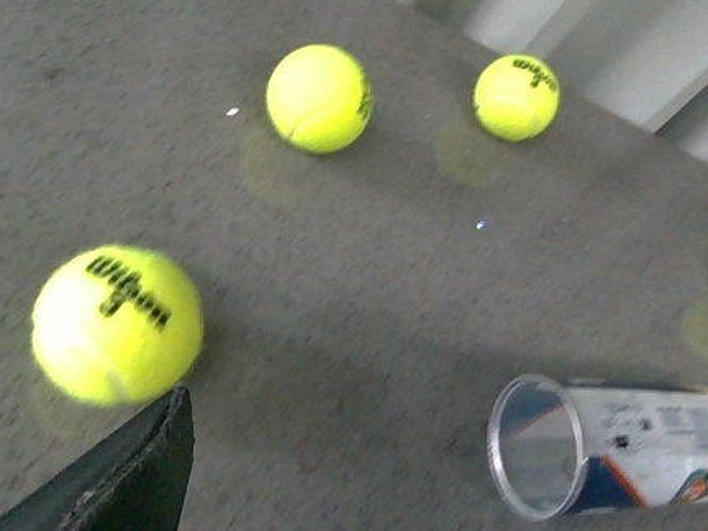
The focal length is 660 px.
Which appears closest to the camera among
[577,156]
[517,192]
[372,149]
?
[372,149]

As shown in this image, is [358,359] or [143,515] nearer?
[143,515]

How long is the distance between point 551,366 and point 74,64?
35.5 cm

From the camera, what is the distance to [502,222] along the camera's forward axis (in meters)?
0.498

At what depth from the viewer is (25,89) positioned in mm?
375

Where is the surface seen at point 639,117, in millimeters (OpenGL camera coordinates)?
(303, 157, -675)

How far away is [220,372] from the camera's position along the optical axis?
33.3 cm

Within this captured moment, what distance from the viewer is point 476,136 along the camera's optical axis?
544mm

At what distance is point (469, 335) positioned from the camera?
0.418 meters

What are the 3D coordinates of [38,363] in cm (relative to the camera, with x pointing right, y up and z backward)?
(-14.0, -4.4, -29.9)

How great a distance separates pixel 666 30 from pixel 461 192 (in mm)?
294

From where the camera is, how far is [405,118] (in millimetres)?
515

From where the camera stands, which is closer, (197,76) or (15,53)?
(15,53)

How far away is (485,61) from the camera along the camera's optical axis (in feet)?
2.031

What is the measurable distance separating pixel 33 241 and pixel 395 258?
20.9 centimetres

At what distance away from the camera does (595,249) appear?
1.746 feet

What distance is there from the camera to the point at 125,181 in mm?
370

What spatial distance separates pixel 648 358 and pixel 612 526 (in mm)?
150

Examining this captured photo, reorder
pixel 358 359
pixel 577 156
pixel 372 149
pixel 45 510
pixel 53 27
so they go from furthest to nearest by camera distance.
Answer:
pixel 577 156 → pixel 372 149 → pixel 53 27 → pixel 358 359 → pixel 45 510

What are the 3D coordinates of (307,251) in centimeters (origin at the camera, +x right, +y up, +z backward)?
(-2.8, 0.8, -39.8)

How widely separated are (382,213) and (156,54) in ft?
0.585

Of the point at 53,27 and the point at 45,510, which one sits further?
the point at 53,27

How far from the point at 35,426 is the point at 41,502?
237 millimetres
